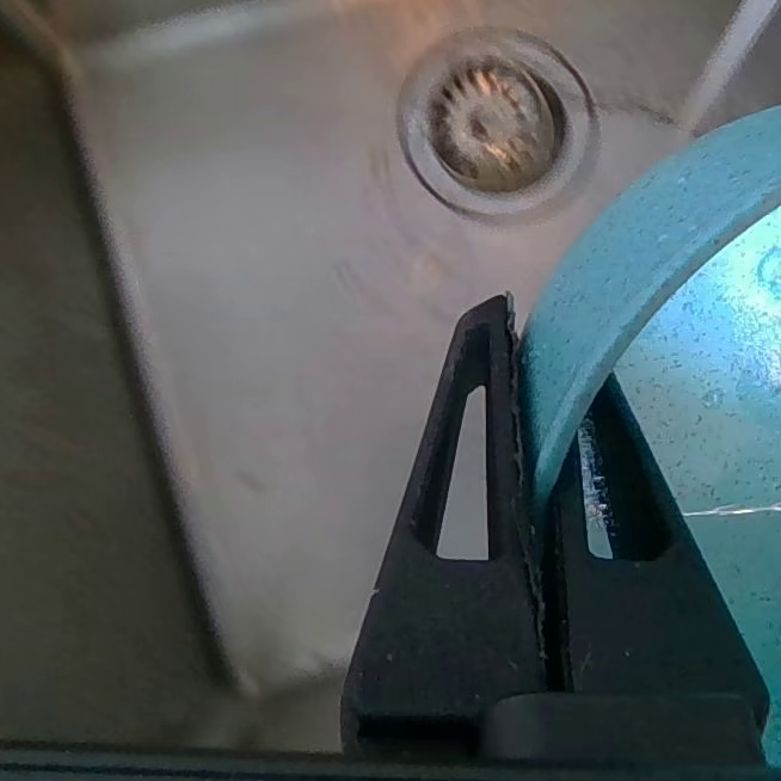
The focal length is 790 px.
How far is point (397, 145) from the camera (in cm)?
46.9
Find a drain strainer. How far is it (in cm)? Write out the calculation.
Position in the image: (494, 96)
Edges: (401, 123), (594, 123)
Span in pixels = 594 − 401 = 193 px
Real span ≈ 11.7 cm
Distance from the camera = focal length × real span ÷ span in pixels = 790 × 11.7 ÷ 193 = 47.9 cm
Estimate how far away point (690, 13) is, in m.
0.487
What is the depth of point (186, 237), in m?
0.454
